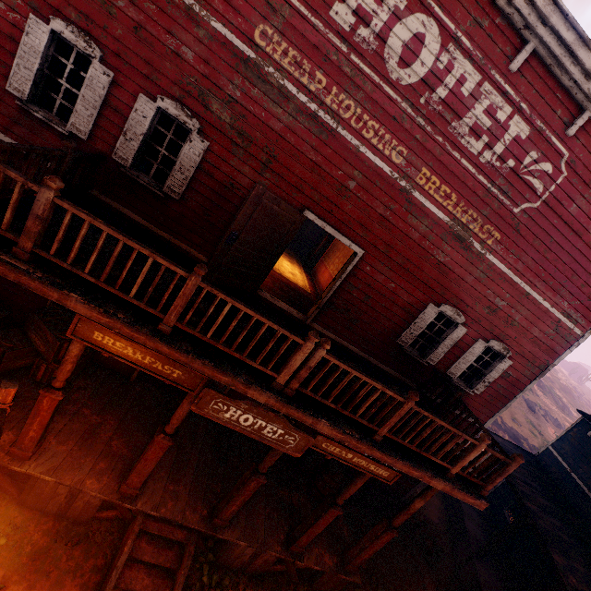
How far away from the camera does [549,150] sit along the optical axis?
6.66 meters

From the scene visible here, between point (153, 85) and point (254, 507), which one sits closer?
point (153, 85)

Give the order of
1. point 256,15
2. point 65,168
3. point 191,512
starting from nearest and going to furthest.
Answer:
point 65,168, point 256,15, point 191,512

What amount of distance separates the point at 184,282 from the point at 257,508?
5739 millimetres

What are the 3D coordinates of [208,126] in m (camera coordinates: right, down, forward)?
(-1.78, -3.43, 6.01)

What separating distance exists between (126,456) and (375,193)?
313 inches

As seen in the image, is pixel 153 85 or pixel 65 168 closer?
pixel 65 168

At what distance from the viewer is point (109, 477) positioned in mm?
5836

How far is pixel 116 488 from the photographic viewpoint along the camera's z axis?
577 centimetres

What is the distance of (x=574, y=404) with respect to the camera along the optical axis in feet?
179

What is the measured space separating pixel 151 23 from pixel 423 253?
724 centimetres

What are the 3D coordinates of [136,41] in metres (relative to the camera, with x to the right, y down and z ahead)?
(-2.92, -4.66, 5.42)

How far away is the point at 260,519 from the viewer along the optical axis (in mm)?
6992

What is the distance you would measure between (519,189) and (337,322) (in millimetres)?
5311

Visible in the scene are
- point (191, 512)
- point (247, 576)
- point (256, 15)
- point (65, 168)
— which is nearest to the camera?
point (65, 168)

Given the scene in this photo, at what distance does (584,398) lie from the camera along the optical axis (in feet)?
211

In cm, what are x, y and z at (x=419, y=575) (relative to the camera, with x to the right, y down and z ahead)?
(405, 914, 963)

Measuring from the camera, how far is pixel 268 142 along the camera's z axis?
243 inches

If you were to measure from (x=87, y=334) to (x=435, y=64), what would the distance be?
7.86 metres

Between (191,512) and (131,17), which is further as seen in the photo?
(191,512)

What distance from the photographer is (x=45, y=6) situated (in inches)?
203

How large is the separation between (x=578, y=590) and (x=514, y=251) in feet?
28.1

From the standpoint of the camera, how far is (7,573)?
4793mm
